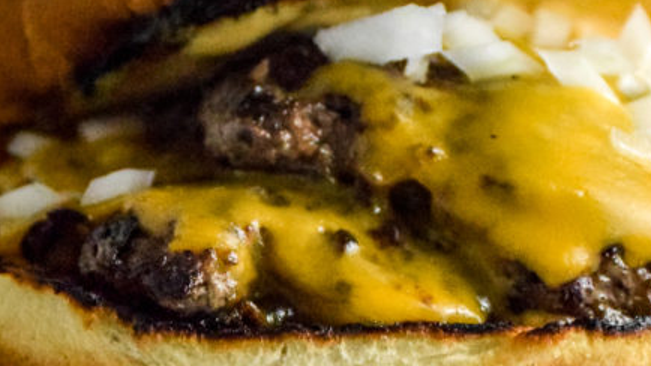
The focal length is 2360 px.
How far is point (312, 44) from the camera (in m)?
0.288
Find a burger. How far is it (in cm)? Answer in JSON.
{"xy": [384, 173], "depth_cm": 27.6}
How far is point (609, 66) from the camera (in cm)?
28.7
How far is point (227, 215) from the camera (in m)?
0.273
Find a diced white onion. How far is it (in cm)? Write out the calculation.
Location: (384, 35)
Edge pixels: (317, 47), (443, 26)
Size in the image = sqrt((443 - 317)^2 + (47 - 26)^2) = 128 px
Real size ≈ 1.5 cm
Depth = focal length * real size / size in the image = 2360 * 1.5 / 128 = 27.7 cm
